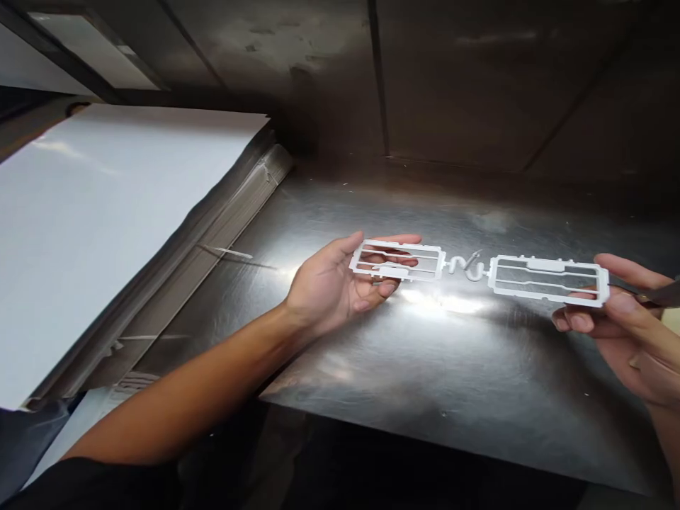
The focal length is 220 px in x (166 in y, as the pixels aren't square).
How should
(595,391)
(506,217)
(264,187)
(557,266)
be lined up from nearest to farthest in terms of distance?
1. (557,266)
2. (595,391)
3. (506,217)
4. (264,187)

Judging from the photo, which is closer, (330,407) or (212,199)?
(330,407)

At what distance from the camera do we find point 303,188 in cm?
45.0

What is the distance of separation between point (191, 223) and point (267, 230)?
10.1 centimetres

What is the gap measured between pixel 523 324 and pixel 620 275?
0.488 ft

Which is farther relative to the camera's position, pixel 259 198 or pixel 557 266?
pixel 259 198

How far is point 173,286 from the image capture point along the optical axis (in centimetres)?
35.3

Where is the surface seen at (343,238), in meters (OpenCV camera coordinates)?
(0.005, -0.020, 0.218)

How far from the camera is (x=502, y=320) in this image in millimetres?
250

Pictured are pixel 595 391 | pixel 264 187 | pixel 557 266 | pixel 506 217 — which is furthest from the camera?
pixel 264 187

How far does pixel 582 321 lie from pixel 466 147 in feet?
1.393

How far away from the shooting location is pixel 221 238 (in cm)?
38.8

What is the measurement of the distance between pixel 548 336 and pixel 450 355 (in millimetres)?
131

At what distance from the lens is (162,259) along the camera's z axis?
0.321 meters

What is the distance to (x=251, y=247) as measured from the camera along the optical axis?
402 millimetres

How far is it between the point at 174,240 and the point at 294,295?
0.669 feet

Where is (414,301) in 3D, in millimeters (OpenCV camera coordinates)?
(101, 85, 290)

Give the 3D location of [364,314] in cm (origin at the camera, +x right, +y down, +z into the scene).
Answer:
(3.4, 10.6, 30.2)

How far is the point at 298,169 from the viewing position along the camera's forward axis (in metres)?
0.475

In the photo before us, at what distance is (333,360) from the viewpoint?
284 mm

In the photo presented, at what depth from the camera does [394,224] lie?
35.5 cm

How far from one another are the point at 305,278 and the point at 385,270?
0.232ft
